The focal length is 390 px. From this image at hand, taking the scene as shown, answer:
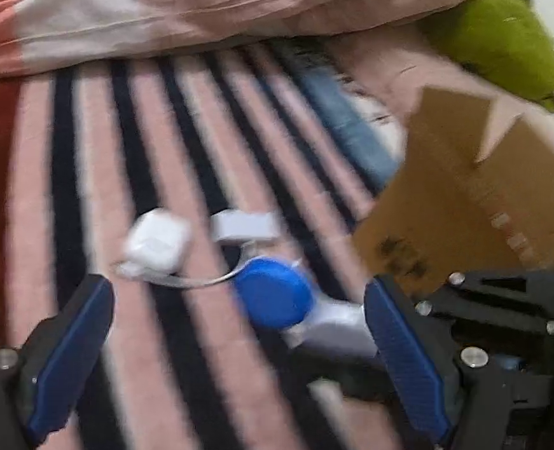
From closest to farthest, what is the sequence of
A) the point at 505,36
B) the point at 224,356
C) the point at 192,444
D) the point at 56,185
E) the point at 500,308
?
the point at 500,308 → the point at 192,444 → the point at 224,356 → the point at 56,185 → the point at 505,36

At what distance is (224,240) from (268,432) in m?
0.165

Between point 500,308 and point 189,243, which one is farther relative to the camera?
point 189,243

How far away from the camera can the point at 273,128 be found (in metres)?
0.471

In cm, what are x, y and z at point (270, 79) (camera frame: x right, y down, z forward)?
(-0.8, -21.6, 55.6)

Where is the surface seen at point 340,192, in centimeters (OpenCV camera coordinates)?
(7.2, -3.5, 43.7)

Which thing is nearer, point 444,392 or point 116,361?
point 444,392

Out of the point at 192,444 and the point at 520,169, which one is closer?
the point at 192,444

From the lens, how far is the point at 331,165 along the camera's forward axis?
46.5 cm

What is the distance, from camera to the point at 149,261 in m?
0.282

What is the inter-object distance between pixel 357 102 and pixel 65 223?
48.3cm

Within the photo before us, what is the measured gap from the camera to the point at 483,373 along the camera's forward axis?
0.076 metres

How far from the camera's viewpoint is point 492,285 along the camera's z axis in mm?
178

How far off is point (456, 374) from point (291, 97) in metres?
0.509

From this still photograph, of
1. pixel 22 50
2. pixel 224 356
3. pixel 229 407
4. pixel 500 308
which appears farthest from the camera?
pixel 22 50

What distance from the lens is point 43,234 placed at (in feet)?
0.871

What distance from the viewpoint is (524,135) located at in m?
0.339

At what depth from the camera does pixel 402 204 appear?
1.053 feet

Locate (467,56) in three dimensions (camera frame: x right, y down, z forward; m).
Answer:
(0.401, -0.328, 0.677)

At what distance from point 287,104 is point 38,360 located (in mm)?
496

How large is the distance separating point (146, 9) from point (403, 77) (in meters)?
0.420

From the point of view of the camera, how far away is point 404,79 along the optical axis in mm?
593

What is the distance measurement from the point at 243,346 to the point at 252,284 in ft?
0.470
